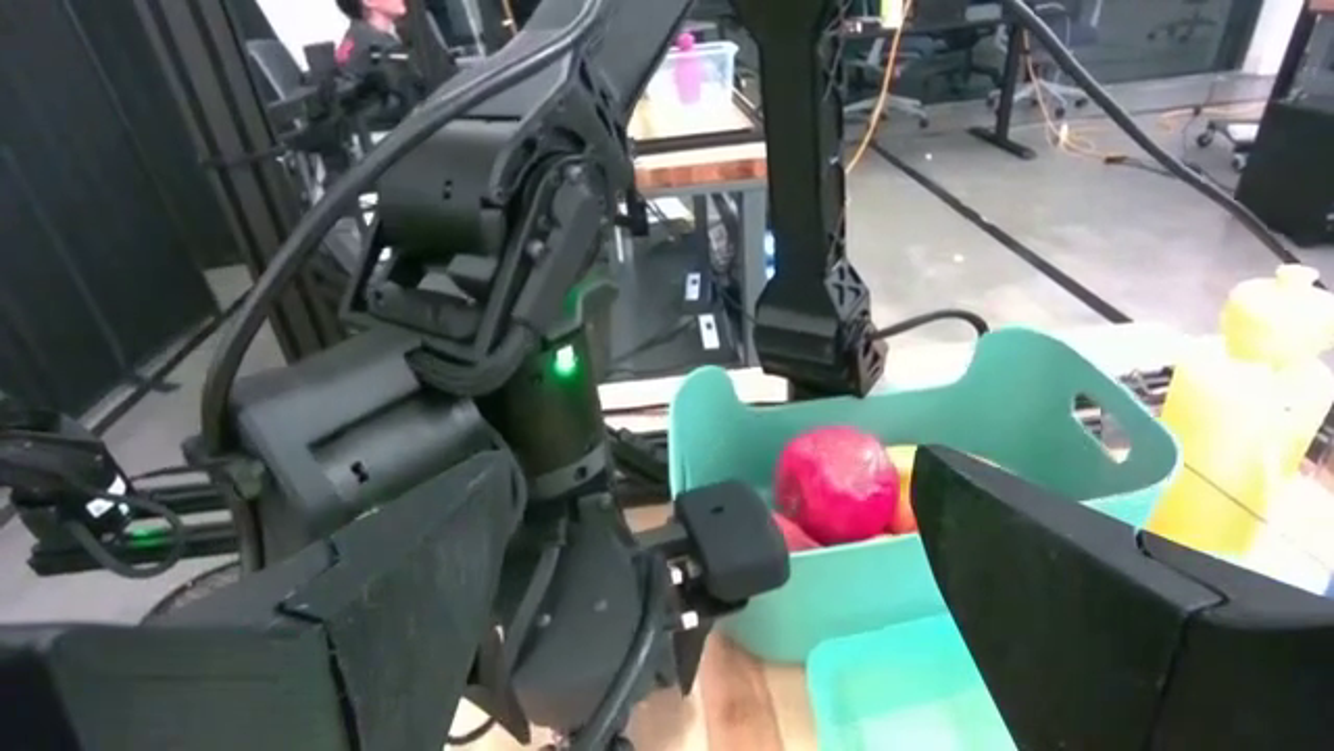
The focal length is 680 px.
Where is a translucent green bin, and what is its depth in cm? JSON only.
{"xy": [997, 416], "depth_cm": 50.1}
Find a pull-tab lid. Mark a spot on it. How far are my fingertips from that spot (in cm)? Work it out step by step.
Where the fingertips would meet: at (726, 487), depth ≈ 10.9 cm
Pull-tab lid: at (1280, 309), depth ≈ 35.7 cm
Ahead = object depth − fingertip depth = 35.7 − 10.9 = 24.8 cm
Right of the fingertips ≈ 32.0 cm
Down from the fingertips ≈ -5.2 cm
Distance = √(ahead² + right² + down²) = √(24.8² + 32.0² + (-5.2)²) = 40.8 cm
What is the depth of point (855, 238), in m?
3.044
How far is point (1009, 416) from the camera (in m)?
0.496
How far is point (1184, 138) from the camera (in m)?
3.621
